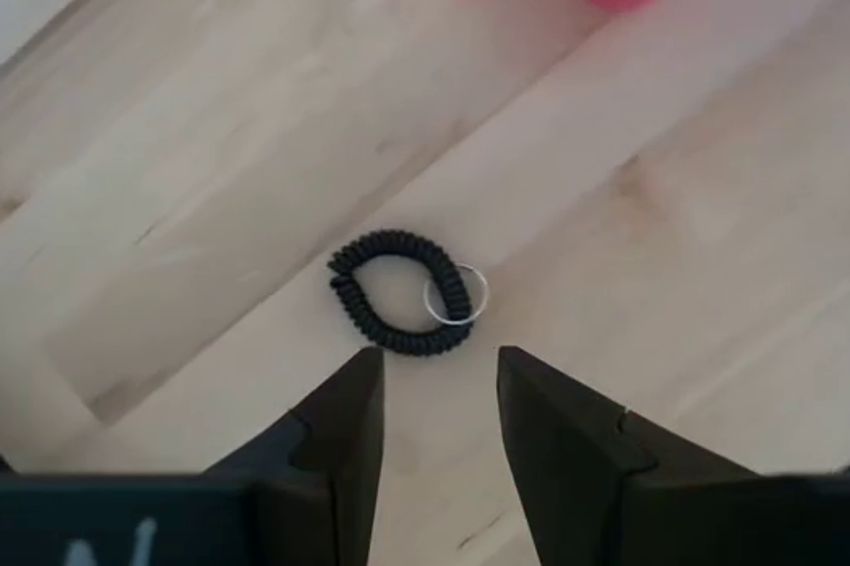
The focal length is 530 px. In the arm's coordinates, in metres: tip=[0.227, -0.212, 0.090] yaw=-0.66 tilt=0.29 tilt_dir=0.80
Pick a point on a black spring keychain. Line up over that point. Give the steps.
Black spring keychain: pixel (399, 244)
Spot straight below the gripper: (414, 313)
Error right in the picture: about -0.006 m
Error up in the picture: about 0.027 m
Picture right, in the arm's axes = (cos(yaw), sin(yaw)) = (cos(-0.66), sin(-0.66)) = (0.790, -0.613)
Picture up, in the arm's axes = (-sin(yaw), cos(yaw)) = (0.613, 0.790)
Move = error right * picture right + error up * picture up = -0.006 * (0.790, -0.613) + 0.027 * (0.613, 0.790) = (0.012, 0.025) m
New position = tip + move = (0.227, -0.212) + (0.012, 0.025) = (0.239, -0.187) m
Distance to move = sqrt(0.012^2 + 0.025^2) = 0.028 m
Already lined up (within 0.02 m)? 0.028 >= 0.02, so no
